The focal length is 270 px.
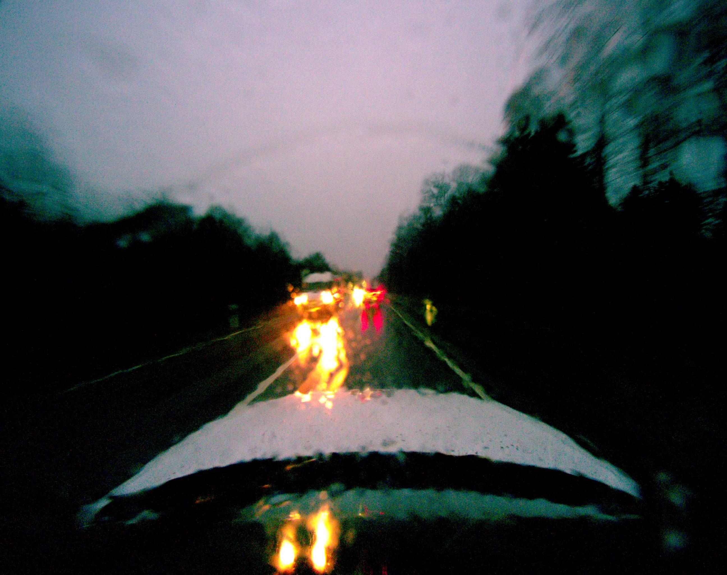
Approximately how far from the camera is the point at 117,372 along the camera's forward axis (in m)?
5.64

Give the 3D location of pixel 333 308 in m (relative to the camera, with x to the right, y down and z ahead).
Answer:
(-2.23, 1.44, 17.38)

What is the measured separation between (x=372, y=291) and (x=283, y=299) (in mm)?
15207

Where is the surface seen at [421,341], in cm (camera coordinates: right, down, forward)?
(156, 162, 803)

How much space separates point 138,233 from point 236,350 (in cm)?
1195

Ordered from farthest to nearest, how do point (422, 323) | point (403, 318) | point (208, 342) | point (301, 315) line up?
point (301, 315) → point (403, 318) → point (422, 323) → point (208, 342)

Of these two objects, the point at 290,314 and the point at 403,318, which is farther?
the point at 290,314

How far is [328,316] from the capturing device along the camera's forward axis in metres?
17.2

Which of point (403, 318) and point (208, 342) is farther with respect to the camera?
point (403, 318)

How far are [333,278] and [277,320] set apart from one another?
17.5ft

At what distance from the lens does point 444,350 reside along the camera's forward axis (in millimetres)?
6607

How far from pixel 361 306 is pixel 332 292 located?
172 inches

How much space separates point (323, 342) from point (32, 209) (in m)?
14.0

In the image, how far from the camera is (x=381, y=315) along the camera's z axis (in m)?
21.4

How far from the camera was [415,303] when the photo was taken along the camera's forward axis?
11.4 m

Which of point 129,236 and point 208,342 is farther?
point 129,236

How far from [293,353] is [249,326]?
7262mm

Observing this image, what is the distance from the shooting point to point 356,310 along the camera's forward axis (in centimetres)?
2133

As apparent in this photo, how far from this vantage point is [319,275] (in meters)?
18.9

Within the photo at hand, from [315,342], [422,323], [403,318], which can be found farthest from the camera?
[403,318]

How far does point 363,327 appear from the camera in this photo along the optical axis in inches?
834

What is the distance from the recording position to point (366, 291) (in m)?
21.4

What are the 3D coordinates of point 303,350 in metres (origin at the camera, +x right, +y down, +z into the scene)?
(-1.63, 1.60, 6.81)
